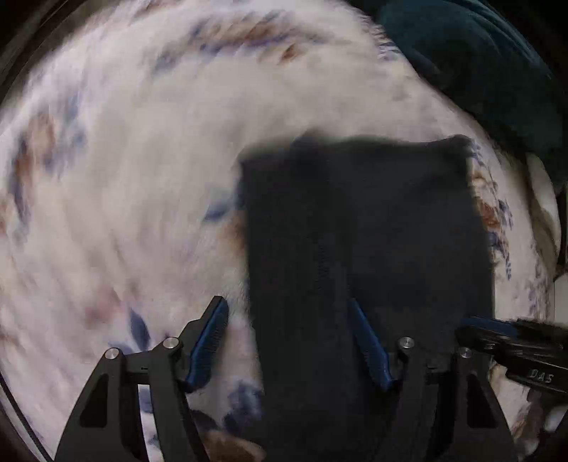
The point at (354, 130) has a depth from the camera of 0.136 m.
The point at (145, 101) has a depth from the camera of 0.114 m.
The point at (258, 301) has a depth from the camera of 0.103 m.
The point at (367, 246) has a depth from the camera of 0.116 m.
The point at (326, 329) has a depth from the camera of 0.100 m.
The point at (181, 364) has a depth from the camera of 0.064 m.
